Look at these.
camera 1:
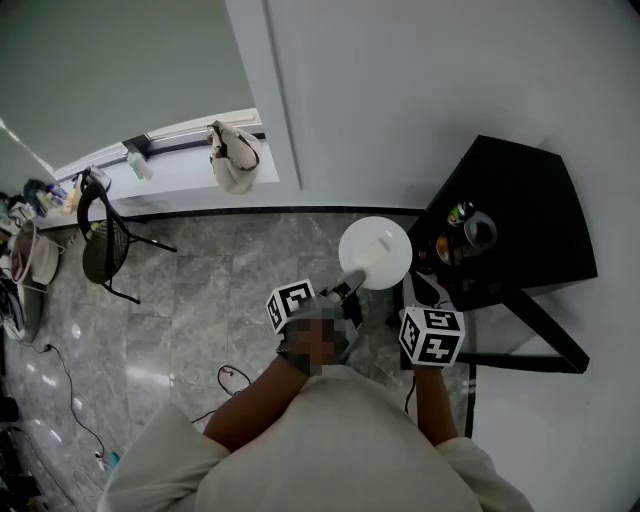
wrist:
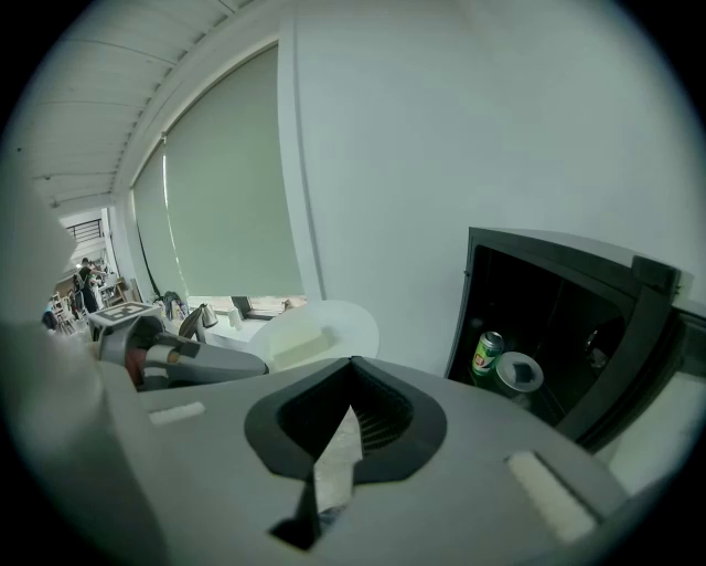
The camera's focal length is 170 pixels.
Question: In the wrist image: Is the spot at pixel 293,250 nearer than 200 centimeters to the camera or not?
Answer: Yes

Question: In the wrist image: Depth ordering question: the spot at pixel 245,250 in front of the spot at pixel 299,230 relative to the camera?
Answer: No

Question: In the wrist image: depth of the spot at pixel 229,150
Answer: Approximately 81.8 centimeters

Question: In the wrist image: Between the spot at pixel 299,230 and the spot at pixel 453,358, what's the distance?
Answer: Approximately 78.8 centimeters

